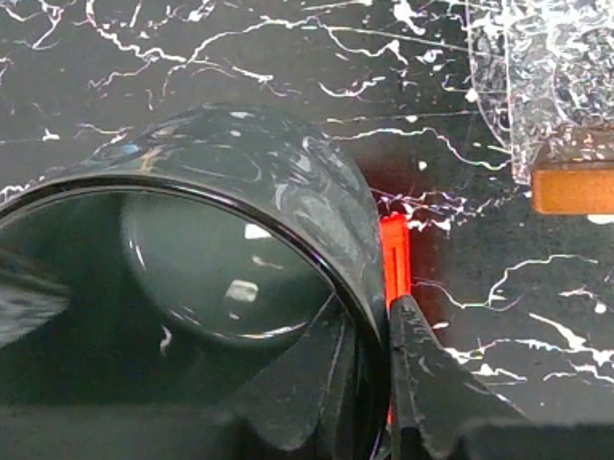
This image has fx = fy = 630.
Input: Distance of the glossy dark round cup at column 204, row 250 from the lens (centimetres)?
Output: 17.9
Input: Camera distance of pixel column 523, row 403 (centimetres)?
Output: 7.8
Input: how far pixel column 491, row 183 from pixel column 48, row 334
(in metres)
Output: 0.244
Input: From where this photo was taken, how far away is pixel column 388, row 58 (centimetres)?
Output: 33.3
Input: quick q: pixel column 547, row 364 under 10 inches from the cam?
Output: no
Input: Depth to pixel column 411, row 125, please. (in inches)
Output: 13.4
